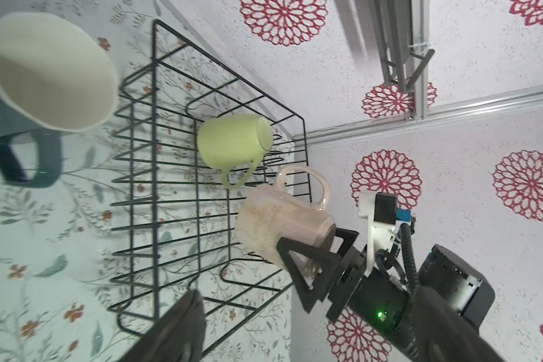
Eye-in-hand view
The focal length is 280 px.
The yellow-green mug at pixel 235,139 appears at a camera distance of 44.2 cm.
The yellow-green mug at pixel 235,139 is roughly 12.1 cm across.
